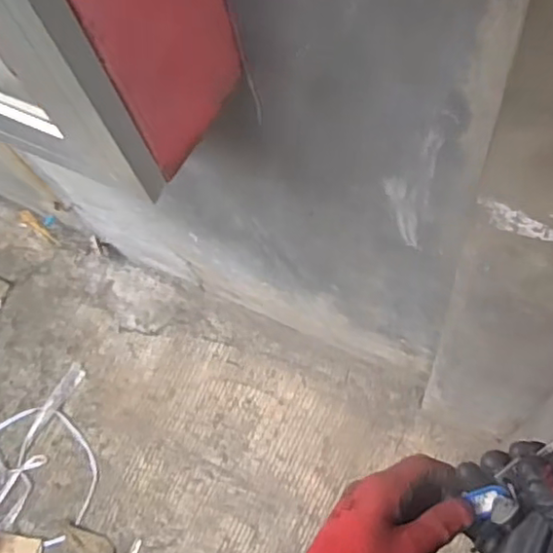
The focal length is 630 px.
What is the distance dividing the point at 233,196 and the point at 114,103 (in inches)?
20.20

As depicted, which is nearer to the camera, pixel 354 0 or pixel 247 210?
pixel 354 0

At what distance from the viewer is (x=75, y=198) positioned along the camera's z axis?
1.487 meters

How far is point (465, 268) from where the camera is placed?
0.708 meters

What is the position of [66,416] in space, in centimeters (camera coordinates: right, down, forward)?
(-50.8, 34.8, 162.4)

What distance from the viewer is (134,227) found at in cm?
146.8

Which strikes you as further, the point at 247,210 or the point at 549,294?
the point at 247,210

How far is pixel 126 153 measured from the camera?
0.553 metres

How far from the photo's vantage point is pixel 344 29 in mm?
566

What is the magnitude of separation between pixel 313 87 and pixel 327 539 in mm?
441

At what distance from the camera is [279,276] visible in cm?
126.5

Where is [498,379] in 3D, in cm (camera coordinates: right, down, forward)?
(36.1, 16.5, 97.3)

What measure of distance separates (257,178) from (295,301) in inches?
19.44

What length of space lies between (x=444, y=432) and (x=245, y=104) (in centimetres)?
96.5

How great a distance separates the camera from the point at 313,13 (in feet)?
1.848

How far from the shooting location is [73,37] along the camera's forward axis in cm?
44.9

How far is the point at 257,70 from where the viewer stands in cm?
66.7

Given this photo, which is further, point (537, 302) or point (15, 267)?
point (15, 267)

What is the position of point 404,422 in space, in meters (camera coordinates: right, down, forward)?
(0.306, 0.341, 1.441)

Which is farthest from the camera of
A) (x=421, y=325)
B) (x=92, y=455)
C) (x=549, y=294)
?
(x=92, y=455)

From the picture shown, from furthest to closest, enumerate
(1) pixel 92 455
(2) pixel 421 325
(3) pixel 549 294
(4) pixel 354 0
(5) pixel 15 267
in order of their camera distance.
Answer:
(5) pixel 15 267, (1) pixel 92 455, (2) pixel 421 325, (3) pixel 549 294, (4) pixel 354 0

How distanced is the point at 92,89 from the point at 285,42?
21.4cm

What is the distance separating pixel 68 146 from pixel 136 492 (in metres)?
1.132
